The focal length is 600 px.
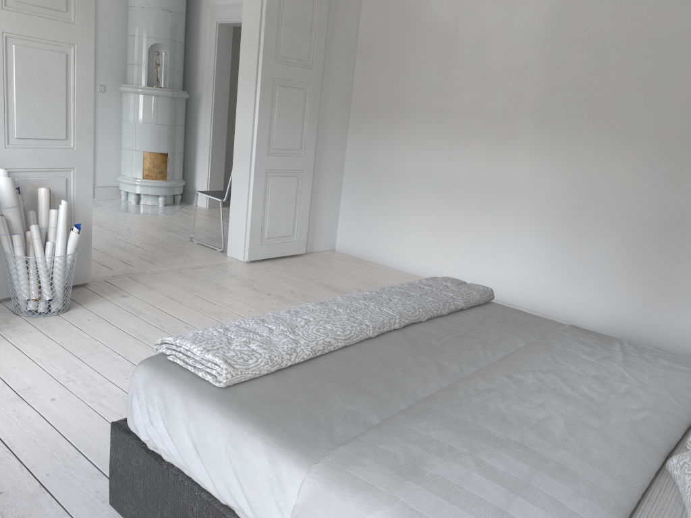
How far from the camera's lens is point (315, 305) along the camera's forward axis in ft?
6.83

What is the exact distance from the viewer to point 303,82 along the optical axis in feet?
16.1

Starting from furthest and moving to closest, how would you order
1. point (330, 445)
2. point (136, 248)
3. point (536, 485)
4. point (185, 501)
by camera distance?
1. point (136, 248)
2. point (185, 501)
3. point (330, 445)
4. point (536, 485)

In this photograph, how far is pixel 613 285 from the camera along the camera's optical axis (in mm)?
4115

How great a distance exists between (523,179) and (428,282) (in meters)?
2.22

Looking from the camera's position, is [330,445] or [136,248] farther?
[136,248]

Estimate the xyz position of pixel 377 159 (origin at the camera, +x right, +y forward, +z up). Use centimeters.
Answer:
(29, 534, 87)

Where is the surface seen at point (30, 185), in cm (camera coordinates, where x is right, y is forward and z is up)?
(-181, 344, 41)

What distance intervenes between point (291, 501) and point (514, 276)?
11.9 feet

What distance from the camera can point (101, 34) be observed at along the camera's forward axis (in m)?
6.65

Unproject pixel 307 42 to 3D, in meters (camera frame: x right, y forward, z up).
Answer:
(-0.31, 4.83, 1.73)

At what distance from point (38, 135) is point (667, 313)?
13.2 ft

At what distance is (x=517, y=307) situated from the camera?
14.8ft

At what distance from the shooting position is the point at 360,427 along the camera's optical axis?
1416mm

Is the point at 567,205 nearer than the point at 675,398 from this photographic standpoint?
No

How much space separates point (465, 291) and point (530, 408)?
3.54 feet

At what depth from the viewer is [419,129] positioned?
502 centimetres

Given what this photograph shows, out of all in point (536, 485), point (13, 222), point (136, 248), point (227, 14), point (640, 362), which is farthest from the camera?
point (227, 14)

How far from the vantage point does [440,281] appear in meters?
2.62

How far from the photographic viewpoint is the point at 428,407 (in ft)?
4.80

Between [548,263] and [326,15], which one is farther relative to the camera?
[326,15]

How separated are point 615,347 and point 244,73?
3629mm

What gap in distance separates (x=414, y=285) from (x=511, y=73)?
2619 mm
